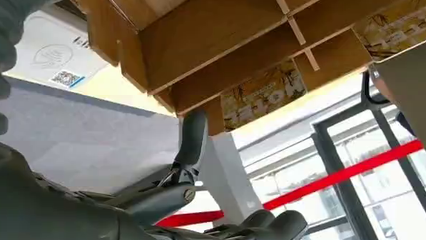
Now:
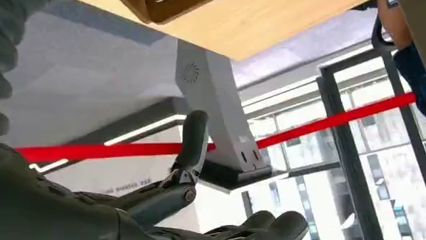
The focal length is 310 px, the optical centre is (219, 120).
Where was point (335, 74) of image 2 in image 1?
[328, 129]
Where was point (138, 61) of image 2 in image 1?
[137, 132]
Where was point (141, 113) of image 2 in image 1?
[141, 183]
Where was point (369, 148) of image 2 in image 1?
[372, 199]
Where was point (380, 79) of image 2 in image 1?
[372, 129]
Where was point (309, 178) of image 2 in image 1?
[316, 237]
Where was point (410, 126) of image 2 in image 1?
[409, 173]
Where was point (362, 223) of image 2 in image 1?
out of view
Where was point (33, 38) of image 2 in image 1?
[38, 120]
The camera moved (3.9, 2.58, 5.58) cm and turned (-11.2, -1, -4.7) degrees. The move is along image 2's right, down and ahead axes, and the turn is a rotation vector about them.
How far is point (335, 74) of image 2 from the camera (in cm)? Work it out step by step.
In image 1: (328, 129)
Lens distortion: small
Without the rotation = (328, 129) rotated by (11.2, 1, 4.7) degrees = (337, 77)
Shift in y = 77 - 74 = 3 px, too small to triangulate
Depth: about 400.1 cm
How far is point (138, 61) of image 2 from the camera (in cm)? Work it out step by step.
In image 1: (137, 132)
Lens distortion: small
Without the rotation = (137, 132) rotated by (11.2, 1, 4.7) degrees = (143, 64)
Shift in x = 143 - 138 = 5 px, too small to triangulate
Depth: about 252.5 cm
